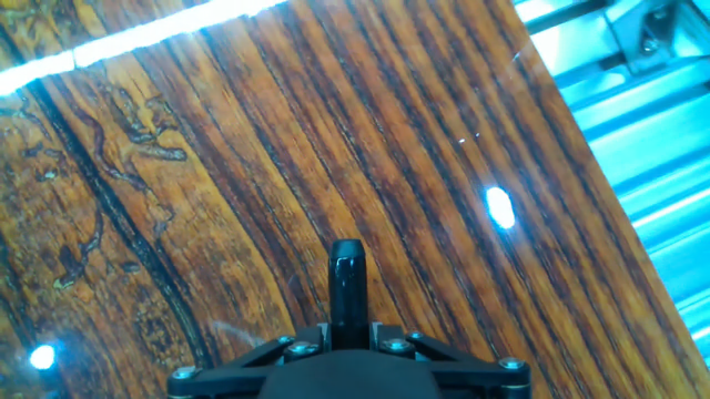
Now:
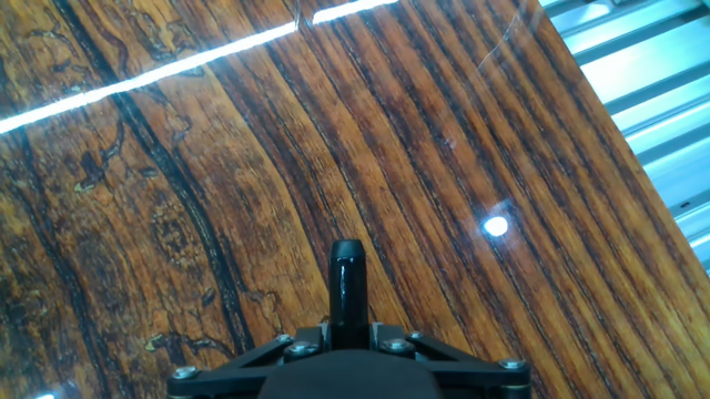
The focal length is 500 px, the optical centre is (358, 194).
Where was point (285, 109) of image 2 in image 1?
[274, 195]
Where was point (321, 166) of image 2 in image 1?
[311, 258]
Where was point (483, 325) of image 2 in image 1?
out of view
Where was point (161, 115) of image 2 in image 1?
[141, 204]
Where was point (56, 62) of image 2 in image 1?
[27, 146]
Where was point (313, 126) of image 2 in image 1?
[303, 214]
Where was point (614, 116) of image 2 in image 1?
[621, 200]
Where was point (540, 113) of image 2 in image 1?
[543, 197]
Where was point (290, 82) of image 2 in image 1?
[279, 165]
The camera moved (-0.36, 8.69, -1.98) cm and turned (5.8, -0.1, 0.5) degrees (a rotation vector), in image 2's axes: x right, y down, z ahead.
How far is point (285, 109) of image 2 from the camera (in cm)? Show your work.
In image 1: (274, 195)
Lens distortion: small
Corrected for the turn = (274, 195) rotated by (-5.8, 0.1, -0.5) degrees = (275, 247)
Shift in y = 247 - 109 = 138 px
Pixels from centre = 247 - 194 = 53 px
Depth = (focal length * move down - pixels from centre * move ahead) / shift = (500 * 8.69 - 53 * (-1.98)) / 138 = (4345 - (-104.94)) / 138 = 4449.94 / 138 = 32.2 cm
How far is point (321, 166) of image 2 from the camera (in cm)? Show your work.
In image 1: (311, 258)
Lens distortion: small
Corrected for the turn = (311, 258) rotated by (-5.8, 0.1, -0.5) degrees = (312, 311)
Shift in y = 311 - 166 = 145 px
Pixels from centre = 311 - 194 = 117 px
Depth = (focal length * move down - pixels from centre * move ahead) / shift = (500 * 8.69 - 117 * (-1.98)) / 145 = (4345 - (-231.66)) / 145 = 4576.66 / 145 = 31.6 cm
